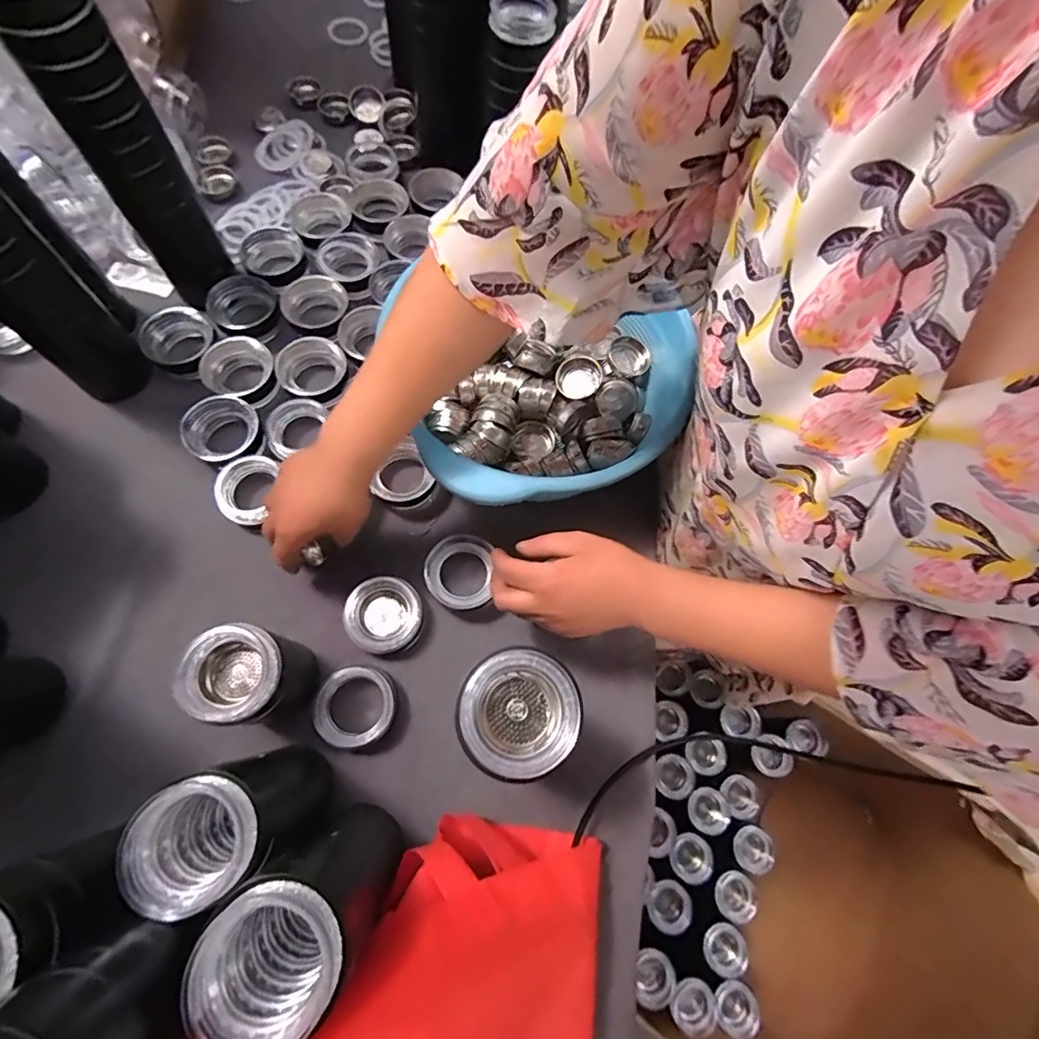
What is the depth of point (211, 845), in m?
0.312
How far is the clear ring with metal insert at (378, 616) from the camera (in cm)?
46.4
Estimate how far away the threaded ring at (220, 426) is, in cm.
51.1
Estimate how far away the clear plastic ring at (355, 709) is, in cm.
43.7
